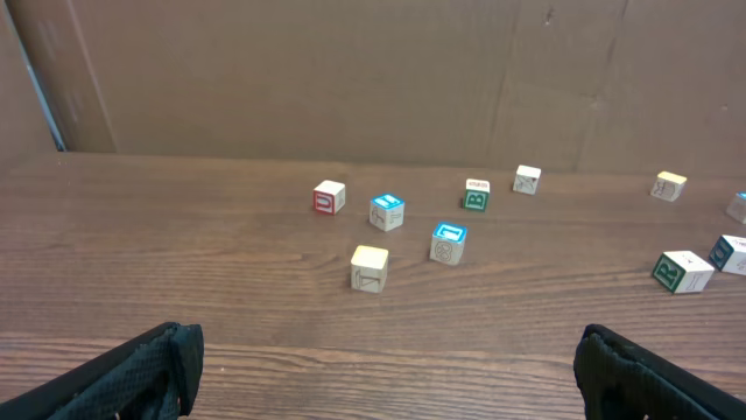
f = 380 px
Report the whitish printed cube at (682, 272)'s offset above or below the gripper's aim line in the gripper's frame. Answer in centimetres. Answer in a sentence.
It's 13.8 cm down in the gripper's frame.
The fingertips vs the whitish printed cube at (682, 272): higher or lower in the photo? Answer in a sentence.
In the photo, the fingertips appear lower than the whitish printed cube at (682, 272).
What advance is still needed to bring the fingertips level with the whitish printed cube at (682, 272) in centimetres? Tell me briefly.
The whitish printed cube at (682, 272): 22.6 cm.
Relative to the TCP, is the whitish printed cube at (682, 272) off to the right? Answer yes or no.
yes
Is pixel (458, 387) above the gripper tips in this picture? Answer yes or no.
No.
